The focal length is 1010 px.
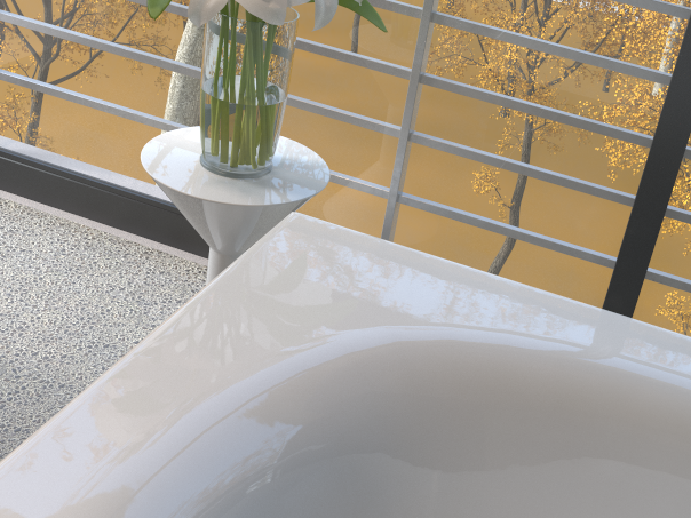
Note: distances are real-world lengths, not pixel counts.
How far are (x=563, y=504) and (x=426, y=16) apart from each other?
4.54 metres

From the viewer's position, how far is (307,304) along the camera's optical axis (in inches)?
50.6

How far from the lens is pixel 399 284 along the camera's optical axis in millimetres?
1363

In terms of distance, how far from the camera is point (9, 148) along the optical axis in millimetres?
6800

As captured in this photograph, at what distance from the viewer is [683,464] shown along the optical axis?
1.21 metres

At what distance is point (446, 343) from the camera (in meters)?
1.26

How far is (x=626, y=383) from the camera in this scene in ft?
4.09

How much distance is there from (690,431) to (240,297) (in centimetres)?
58

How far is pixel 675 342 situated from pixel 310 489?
0.54 metres

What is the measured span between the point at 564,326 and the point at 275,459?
0.45 m

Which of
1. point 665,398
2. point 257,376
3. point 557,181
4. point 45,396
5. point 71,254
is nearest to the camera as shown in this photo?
point 257,376

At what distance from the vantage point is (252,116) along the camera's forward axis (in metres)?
1.58

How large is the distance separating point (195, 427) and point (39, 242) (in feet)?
4.52

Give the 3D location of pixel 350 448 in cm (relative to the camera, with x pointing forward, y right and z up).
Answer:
(117, 1, -22)

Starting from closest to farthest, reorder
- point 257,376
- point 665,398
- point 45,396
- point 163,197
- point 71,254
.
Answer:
point 257,376 < point 665,398 < point 45,396 < point 71,254 < point 163,197

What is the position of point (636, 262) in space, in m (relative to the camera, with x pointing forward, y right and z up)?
(1.94, 0.57, -0.01)

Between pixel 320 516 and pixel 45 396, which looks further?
pixel 45 396

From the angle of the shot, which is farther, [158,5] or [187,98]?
[187,98]

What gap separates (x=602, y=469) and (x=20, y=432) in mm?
1008

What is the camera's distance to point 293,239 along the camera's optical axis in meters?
1.43

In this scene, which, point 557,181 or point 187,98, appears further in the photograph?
point 187,98

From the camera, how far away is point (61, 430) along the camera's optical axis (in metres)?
1.02

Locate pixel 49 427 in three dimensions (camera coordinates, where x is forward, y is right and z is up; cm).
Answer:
(102, -29, -16)
